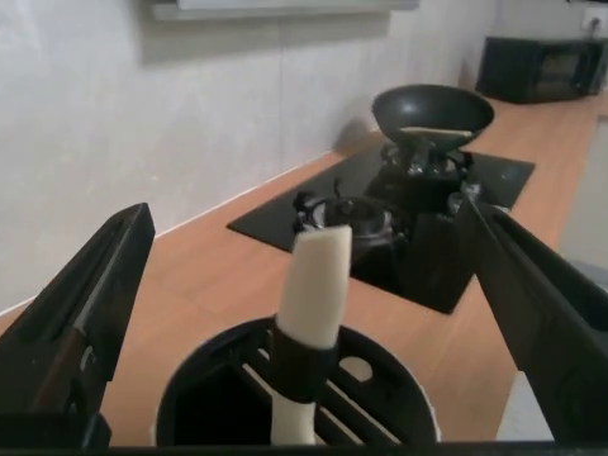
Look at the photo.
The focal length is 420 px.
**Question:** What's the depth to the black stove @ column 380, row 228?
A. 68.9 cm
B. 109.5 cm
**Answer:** A

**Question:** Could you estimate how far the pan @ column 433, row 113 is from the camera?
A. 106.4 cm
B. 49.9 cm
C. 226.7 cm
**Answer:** A

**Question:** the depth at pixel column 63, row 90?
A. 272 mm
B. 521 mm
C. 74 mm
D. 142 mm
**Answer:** B

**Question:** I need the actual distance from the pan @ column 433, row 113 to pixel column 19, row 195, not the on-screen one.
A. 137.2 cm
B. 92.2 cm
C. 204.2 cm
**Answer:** B

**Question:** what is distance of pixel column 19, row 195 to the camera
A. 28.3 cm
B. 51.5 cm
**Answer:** B

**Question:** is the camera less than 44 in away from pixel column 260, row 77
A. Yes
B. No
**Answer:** A

